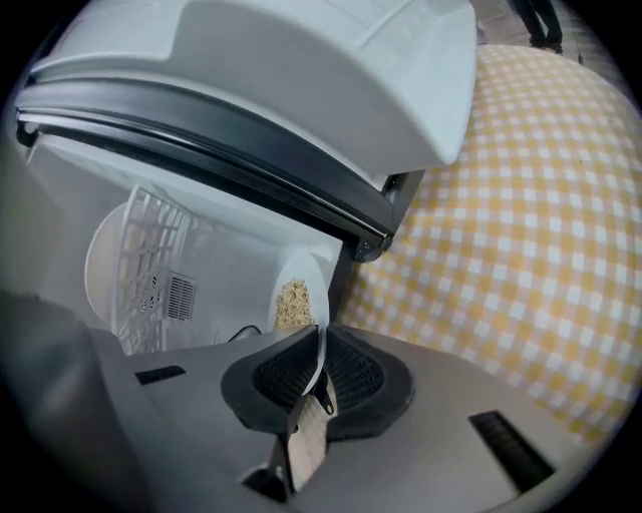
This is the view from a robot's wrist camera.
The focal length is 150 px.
Is the point at (x=309, y=151) located more distant from the camera compared to the point at (x=363, y=248)?
(a) Yes (b) No

(b) No

Depth ordering question: the point at (x=208, y=272) in front of the point at (x=307, y=153) relative to the camera?
(a) Yes (b) No

(b) No

How far into the scene is the point at (x=193, y=310), counting from the camera?
(a) 25.0 cm (b) 39.5 cm

(a) 25.0 cm

Which is closest to the camera between the point at (x=378, y=269) and the point at (x=185, y=245)?
(a) the point at (x=378, y=269) (b) the point at (x=185, y=245)

(a) the point at (x=378, y=269)

The point at (x=309, y=151) to the point at (x=185, y=245), how far?
(a) 31.4 cm (b) 15.3 cm

(a) 31.4 cm

